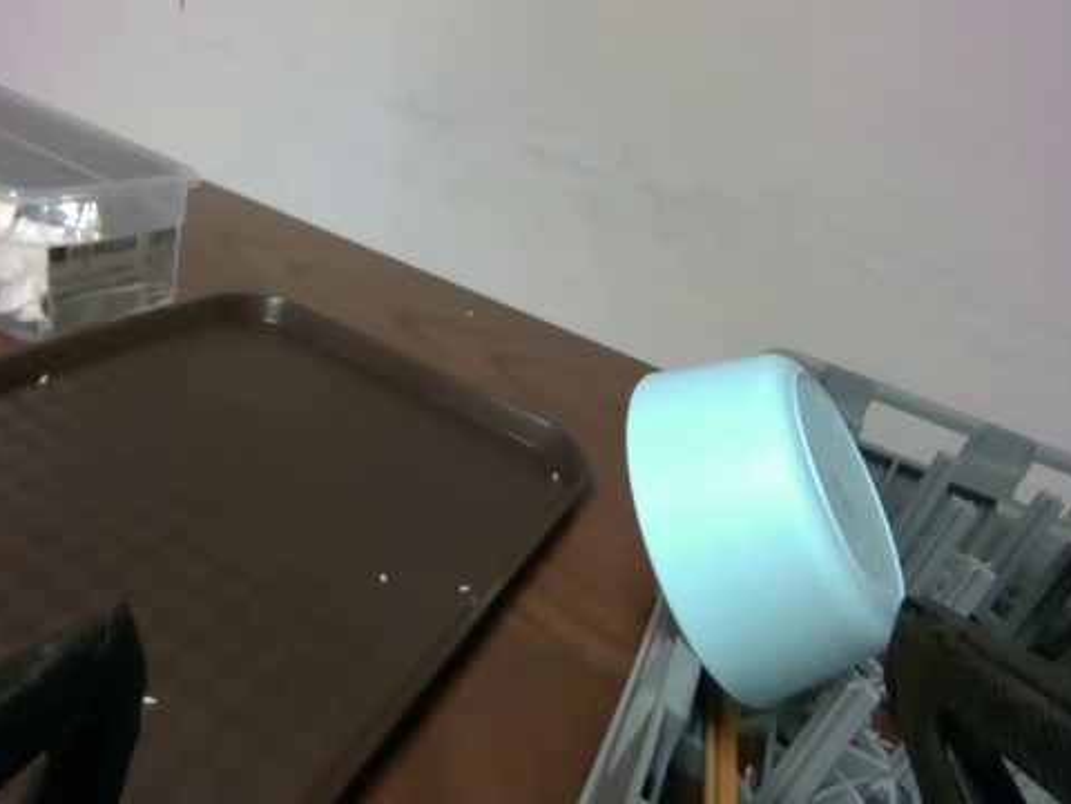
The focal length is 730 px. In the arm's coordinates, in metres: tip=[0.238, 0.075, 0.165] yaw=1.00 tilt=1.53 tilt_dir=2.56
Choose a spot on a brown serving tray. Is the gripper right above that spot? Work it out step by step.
Brown serving tray: at (206, 465)
Where the gripper would land: below the picture
Gap right in the picture ≈ -0.134 m
Gap up in the picture ≈ 0.249 m
Picture right, in the arm's axes = (cos(yaw), sin(yaw)) = (cos(1.00), sin(1.00)) = (0.540, 0.841)
Picture up, in the arm's axes = (-sin(yaw), cos(yaw)) = (-0.841, 0.540)
Move = gap right × picture right + gap up × picture up = -0.134 × (0.540, 0.841) + 0.249 × (-0.841, 0.540) = (-0.282, 0.022) m
New position = tip + move = (0.238, 0.075) + (-0.282, 0.022) = (-0.044, 0.097) m
Distance to move = √((-0.282)² + 0.022²) = 0.283 m
Lined up (within 0.02 m)? 0.283 ≥ 0.02, so no
